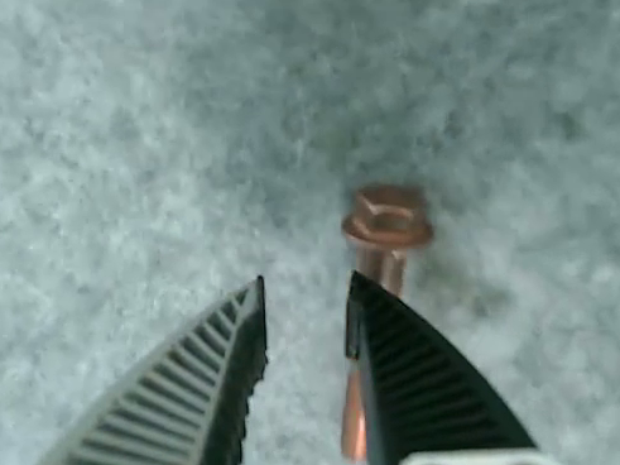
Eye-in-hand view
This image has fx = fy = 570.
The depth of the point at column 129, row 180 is 6 in.
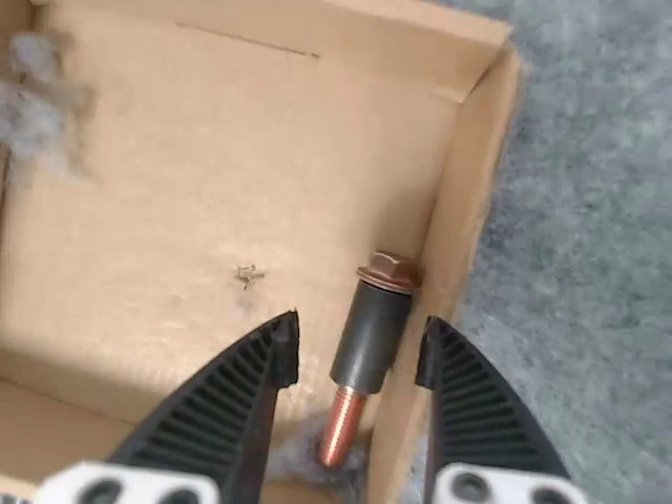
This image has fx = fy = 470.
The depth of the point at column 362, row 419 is 7 in.
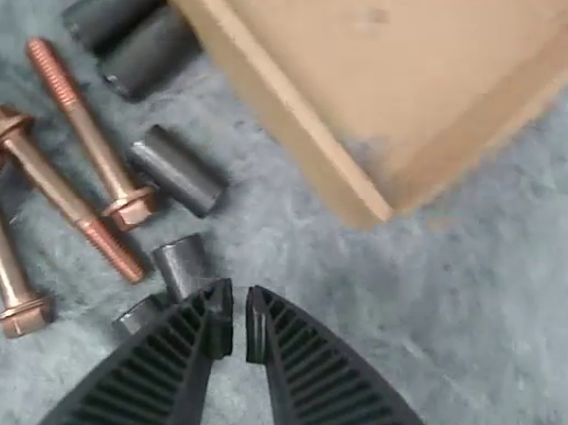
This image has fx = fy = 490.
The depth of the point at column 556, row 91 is 8 in.
